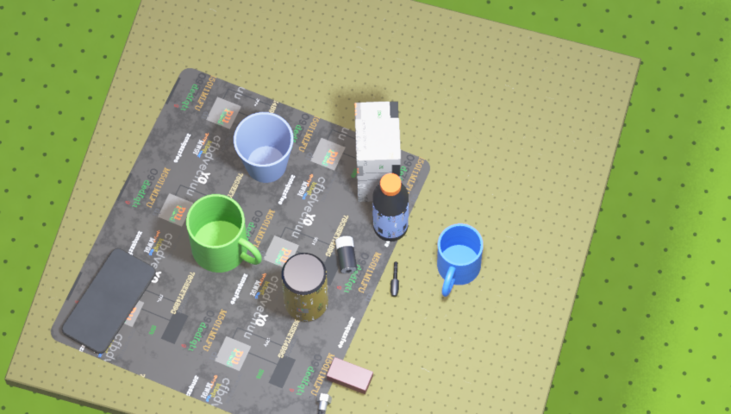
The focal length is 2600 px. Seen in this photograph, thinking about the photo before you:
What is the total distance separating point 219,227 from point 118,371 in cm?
27.0

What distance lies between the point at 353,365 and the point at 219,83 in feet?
1.687

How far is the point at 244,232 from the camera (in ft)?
12.673

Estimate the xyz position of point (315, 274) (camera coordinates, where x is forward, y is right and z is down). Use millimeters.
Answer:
(3788, -73, 98)

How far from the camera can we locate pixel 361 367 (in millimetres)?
3840

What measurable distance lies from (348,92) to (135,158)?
344 millimetres

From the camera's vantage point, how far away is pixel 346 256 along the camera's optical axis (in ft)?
12.801

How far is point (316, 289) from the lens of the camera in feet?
12.409

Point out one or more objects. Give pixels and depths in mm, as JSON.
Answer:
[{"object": "box", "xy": [376, 145], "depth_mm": 3823}, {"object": "plug", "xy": [395, 281], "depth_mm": 3900}]

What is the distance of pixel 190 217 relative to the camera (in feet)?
12.680

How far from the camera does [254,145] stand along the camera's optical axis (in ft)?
13.067

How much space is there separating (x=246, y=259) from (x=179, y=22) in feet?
1.393

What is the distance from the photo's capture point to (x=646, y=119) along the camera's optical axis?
4810 mm

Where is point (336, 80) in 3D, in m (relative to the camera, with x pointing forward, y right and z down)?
(4.042, -0.045, -0.196)

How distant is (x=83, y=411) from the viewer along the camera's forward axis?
4604 mm
